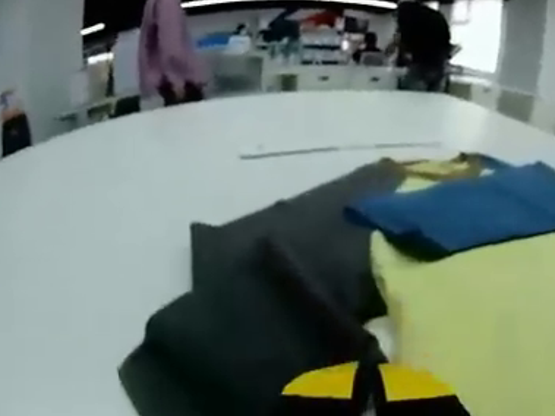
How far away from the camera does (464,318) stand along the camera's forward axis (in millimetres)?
132

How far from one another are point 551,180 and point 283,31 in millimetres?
6119

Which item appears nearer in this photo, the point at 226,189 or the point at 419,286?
the point at 419,286

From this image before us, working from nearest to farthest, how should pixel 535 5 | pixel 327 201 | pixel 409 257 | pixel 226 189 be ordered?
pixel 409 257, pixel 327 201, pixel 226 189, pixel 535 5

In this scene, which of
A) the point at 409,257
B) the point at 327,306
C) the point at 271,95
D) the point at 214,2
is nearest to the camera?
the point at 327,306

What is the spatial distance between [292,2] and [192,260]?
645.6cm

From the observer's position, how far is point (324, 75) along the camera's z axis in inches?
86.43

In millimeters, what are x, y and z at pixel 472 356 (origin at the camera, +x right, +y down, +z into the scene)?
(87, 70, 111)

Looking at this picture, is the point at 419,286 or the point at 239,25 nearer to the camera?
the point at 419,286

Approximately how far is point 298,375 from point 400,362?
0.151 ft

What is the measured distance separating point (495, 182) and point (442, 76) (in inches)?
84.32

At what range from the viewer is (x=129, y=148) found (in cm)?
49.7

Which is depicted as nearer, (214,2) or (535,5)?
(535,5)

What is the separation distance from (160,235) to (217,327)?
0.12m

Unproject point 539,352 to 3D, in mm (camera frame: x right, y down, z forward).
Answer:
(126, 73, 100)

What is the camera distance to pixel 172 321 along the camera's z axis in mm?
143

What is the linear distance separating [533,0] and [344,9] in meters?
3.68

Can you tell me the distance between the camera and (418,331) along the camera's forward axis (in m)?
0.13

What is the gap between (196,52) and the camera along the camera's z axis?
1.57m

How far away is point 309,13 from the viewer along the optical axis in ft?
17.33

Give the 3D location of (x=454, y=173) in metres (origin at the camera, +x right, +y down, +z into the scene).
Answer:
(0.191, -0.041, 0.298)

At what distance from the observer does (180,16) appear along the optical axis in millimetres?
1377

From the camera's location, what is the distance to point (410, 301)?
0.15 meters
